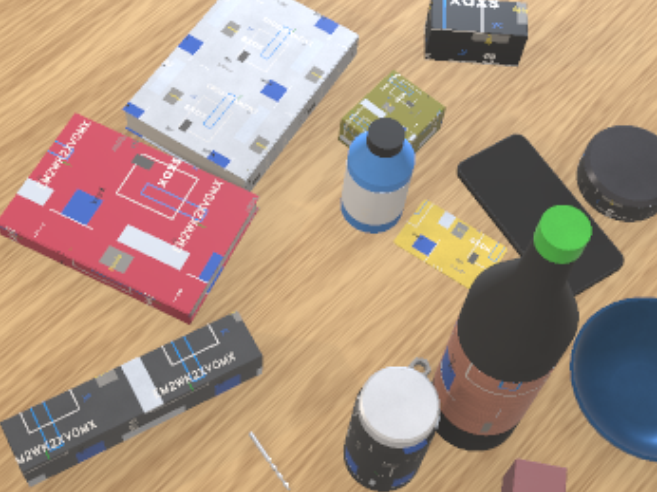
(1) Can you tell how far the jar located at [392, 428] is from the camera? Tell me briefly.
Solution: Maybe 78.8 centimetres.
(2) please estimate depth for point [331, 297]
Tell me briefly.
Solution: 96.5 centimetres, roughly.
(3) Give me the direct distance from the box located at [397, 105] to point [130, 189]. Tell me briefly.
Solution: Just about 24.7 centimetres.
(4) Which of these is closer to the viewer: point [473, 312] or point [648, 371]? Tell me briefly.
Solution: Looks like point [473, 312].
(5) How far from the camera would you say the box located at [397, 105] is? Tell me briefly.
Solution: It's roughly 101.9 centimetres from the lens.
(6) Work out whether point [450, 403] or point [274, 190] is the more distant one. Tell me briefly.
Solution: Looks like point [274, 190].
